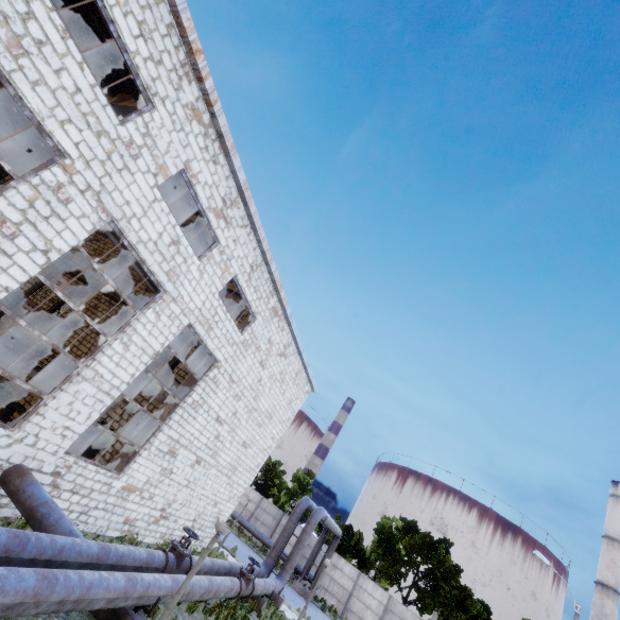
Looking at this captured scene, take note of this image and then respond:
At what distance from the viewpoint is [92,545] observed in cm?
762

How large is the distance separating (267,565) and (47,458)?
47.0 feet

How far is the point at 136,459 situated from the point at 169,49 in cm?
1280

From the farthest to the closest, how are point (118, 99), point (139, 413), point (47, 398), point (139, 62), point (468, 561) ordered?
point (468, 561) > point (139, 413) > point (118, 99) > point (47, 398) > point (139, 62)

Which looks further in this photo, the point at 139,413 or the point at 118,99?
the point at 139,413

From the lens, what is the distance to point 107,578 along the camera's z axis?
6.83 metres

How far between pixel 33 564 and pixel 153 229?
303 inches

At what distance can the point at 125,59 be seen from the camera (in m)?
7.69

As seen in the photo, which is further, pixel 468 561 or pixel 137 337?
pixel 468 561

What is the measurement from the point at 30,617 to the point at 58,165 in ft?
29.8

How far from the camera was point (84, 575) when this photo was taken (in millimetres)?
6333

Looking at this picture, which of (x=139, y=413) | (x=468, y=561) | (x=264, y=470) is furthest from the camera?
(x=468, y=561)

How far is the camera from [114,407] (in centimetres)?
1481

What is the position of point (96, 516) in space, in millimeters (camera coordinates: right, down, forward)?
(-7238, 6946, 11681)

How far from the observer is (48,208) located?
24.3 ft

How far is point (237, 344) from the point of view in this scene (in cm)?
1493

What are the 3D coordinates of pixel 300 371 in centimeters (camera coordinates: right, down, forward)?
(-61, 382, 2154)

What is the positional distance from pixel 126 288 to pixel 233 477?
40.0 feet

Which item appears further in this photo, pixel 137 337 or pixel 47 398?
pixel 137 337

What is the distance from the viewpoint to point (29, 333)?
18.5m

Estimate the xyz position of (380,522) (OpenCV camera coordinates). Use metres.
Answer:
(7.98, 24.21, 39.27)

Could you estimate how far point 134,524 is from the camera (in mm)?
13461

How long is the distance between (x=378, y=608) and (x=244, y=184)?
35896 mm
